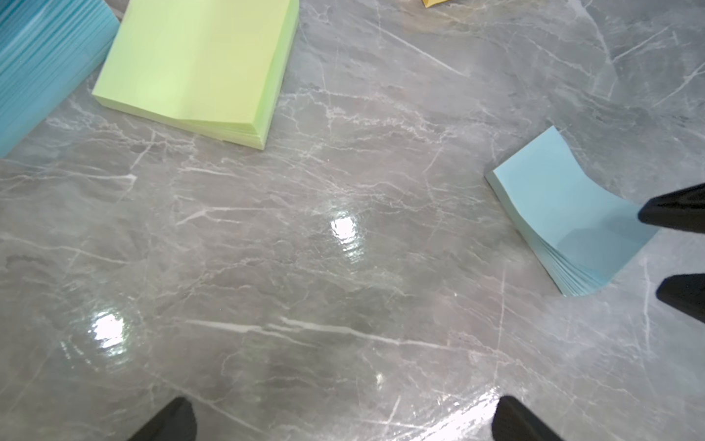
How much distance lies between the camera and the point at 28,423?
12.4cm

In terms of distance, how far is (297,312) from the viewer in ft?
0.502

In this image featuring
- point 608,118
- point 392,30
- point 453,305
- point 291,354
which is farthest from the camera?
point 608,118

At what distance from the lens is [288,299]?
15.3 cm

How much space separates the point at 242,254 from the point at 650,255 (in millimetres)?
237

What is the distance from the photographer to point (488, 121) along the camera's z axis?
0.197 meters

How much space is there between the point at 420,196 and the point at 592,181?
10.3 centimetres

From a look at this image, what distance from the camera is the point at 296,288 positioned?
0.155 metres

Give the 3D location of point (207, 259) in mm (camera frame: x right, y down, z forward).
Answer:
(-67, 17, 149)

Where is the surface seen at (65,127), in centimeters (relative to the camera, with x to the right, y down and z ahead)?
(-13.1, -3.9, 14.8)

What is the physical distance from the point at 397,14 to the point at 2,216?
0.713 ft

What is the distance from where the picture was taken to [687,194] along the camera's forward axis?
0.432 feet

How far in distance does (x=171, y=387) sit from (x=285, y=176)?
0.101 meters

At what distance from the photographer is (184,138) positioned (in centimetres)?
15.8

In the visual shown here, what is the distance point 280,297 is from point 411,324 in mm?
66

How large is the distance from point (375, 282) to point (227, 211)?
7.8 cm

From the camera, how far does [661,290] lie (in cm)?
14.9

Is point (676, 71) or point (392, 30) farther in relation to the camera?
point (676, 71)

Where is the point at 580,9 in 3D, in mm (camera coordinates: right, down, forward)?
(157, -135, 232)

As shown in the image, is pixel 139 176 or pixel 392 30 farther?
pixel 392 30

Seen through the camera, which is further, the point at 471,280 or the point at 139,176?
the point at 471,280

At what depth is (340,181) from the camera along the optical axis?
17.0 cm

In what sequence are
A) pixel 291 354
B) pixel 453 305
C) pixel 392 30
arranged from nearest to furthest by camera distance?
pixel 291 354
pixel 453 305
pixel 392 30
